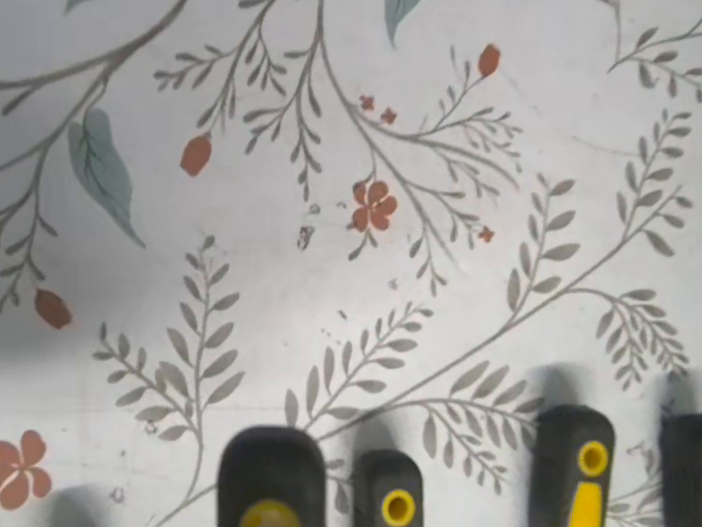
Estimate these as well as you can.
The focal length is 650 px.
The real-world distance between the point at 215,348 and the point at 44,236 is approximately 1.9in.
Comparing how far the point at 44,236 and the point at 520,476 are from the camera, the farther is the point at 520,476.
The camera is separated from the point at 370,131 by 6.9in.
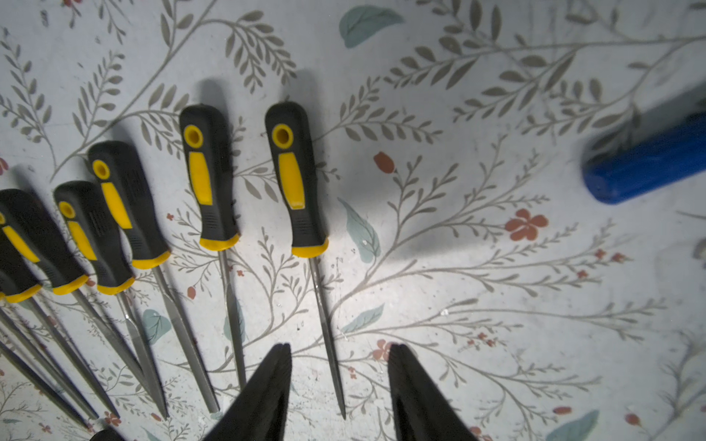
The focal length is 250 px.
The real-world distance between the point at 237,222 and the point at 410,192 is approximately 3.5in.
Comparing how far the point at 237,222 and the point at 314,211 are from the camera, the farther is the point at 237,222.
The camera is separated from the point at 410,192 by 4.3in.
